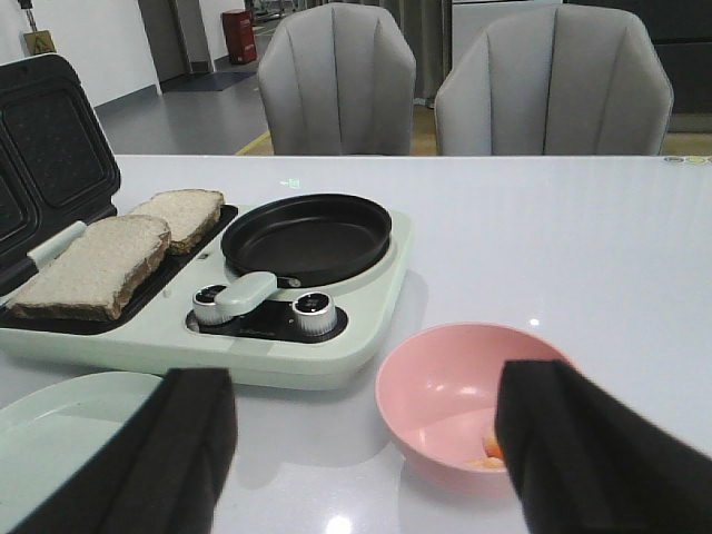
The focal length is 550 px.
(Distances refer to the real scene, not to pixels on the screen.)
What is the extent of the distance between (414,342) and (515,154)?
1.002 meters

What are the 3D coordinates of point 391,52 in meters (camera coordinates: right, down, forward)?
(0.113, -0.599, 1.637)

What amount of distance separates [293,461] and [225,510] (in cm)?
5.3

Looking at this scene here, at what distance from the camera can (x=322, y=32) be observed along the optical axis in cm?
172.3

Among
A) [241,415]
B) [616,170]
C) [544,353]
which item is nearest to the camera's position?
[544,353]

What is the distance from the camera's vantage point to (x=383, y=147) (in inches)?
70.21

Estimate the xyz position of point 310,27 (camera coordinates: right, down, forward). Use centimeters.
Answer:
(-13.1, -70.5, 171.2)

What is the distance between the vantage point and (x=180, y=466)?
7.9 cm

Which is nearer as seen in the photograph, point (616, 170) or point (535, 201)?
point (535, 201)

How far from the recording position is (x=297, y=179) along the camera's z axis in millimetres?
861

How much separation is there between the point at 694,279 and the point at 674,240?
0.264 ft

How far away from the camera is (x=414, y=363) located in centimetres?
39.3

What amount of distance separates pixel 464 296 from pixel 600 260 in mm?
155

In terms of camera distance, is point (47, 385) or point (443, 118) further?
point (443, 118)

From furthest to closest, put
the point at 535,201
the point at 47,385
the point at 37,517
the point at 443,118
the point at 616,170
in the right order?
the point at 443,118
the point at 616,170
the point at 535,201
the point at 47,385
the point at 37,517

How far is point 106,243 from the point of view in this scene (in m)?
0.524

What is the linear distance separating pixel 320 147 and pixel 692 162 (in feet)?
4.014

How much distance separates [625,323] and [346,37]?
1.460 m

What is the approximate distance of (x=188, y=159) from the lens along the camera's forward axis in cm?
100.0

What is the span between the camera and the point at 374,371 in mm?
454

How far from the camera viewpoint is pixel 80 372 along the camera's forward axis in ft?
1.607

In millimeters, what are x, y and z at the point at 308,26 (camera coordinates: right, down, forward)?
(-138, -708, 1711)

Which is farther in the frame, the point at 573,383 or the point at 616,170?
the point at 616,170
